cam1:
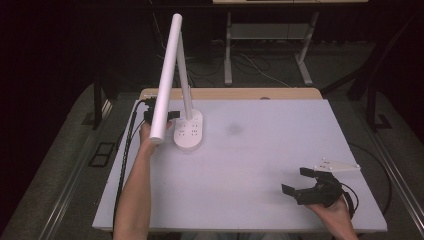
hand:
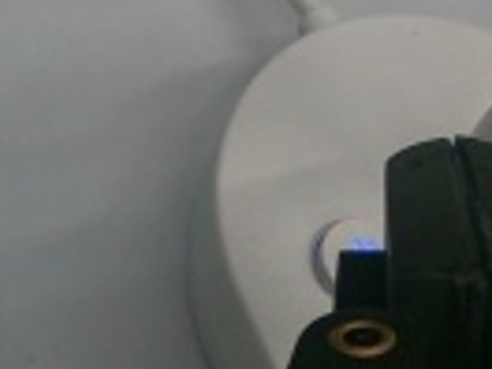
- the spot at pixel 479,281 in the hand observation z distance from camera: 7.4 centimetres
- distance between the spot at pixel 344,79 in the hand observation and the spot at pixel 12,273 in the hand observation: 7.2 centimetres
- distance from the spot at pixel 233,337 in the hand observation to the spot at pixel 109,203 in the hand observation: 4.5 centimetres
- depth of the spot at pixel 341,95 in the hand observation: 15.5 centimetres
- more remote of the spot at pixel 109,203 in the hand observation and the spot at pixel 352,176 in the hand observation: the spot at pixel 109,203 in the hand observation
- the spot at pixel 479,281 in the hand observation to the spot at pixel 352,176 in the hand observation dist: 7.3 centimetres
